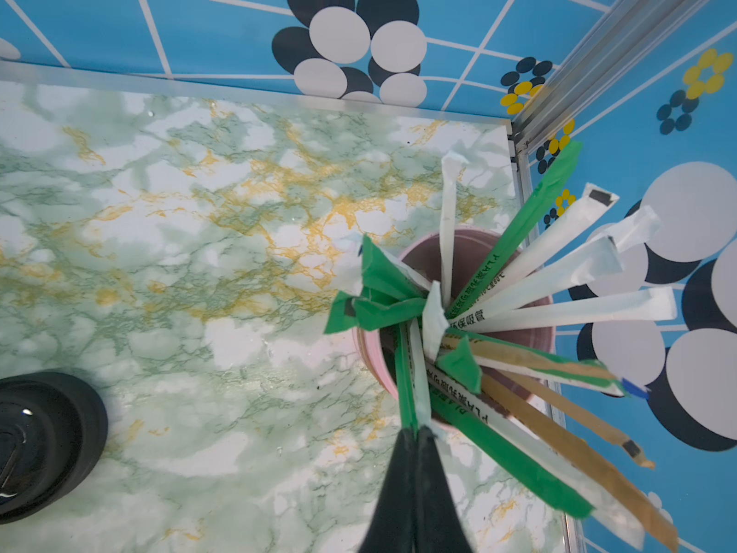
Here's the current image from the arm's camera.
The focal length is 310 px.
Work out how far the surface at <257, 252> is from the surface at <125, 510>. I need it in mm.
202
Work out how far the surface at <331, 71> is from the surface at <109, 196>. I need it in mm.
216
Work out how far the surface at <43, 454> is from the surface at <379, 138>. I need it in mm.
341
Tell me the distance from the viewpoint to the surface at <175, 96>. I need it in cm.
29.3
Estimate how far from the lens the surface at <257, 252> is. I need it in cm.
29.0
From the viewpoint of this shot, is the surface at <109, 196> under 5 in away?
No
